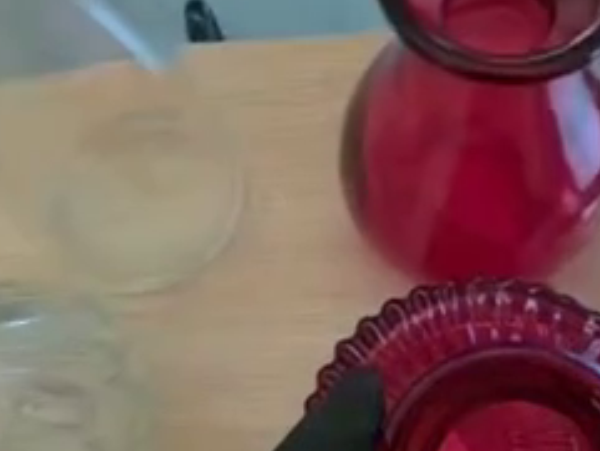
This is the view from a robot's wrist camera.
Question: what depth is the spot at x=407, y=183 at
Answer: approximately 180 millimeters

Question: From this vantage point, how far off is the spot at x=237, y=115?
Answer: approximately 234 millimeters

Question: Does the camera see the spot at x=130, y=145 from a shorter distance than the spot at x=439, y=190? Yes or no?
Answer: no

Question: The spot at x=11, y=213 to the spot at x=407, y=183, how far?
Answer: approximately 116 millimeters

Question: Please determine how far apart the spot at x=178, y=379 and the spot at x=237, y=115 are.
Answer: approximately 75 millimeters

